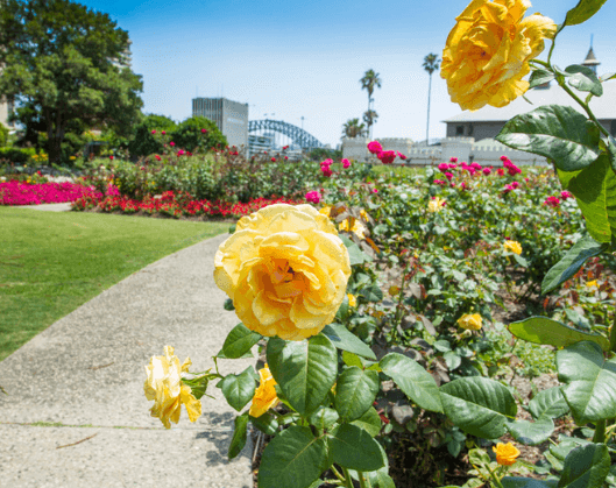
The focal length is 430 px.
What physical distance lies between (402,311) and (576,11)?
1632mm

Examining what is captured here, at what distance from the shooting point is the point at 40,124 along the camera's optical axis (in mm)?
30143

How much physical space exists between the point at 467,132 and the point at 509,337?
1597 inches

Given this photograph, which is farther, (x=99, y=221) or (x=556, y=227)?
(x=99, y=221)

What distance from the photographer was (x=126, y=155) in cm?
1328

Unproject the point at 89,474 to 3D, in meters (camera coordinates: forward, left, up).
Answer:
(1.77, 0.91, -0.96)

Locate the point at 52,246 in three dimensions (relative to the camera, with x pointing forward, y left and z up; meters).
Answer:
(6.05, 3.69, -0.03)

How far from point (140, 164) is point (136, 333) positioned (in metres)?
8.75

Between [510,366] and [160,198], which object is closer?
[510,366]

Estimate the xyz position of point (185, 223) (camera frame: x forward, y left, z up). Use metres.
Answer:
(8.89, 2.58, 0.44)

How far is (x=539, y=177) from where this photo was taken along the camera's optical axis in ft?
22.4

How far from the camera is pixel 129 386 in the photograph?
2.47 m

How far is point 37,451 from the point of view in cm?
190

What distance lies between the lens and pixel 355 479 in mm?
1567

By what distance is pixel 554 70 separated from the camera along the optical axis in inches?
23.0

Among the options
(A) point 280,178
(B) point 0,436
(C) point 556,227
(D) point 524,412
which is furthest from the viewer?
(A) point 280,178

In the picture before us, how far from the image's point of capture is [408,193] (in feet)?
11.8

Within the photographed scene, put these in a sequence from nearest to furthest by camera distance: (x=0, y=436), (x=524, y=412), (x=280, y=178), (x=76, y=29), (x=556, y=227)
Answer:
(x=0, y=436) < (x=524, y=412) < (x=556, y=227) < (x=280, y=178) < (x=76, y=29)

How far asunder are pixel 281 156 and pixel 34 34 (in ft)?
83.2

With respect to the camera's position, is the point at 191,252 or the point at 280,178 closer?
the point at 191,252

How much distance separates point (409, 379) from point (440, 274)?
1554mm

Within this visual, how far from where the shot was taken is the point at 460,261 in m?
2.23

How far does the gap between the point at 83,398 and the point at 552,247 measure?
11.9 ft
